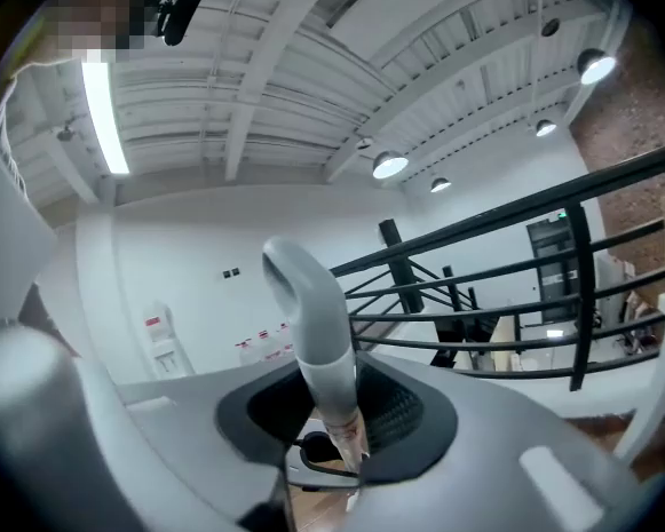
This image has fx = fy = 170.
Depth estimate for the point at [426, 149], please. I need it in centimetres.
324.9 cm
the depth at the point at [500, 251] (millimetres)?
3702 mm
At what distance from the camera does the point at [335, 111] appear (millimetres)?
1951 mm
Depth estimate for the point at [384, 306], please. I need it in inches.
130.0 in
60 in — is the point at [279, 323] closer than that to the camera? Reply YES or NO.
NO
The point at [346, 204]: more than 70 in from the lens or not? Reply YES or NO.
YES
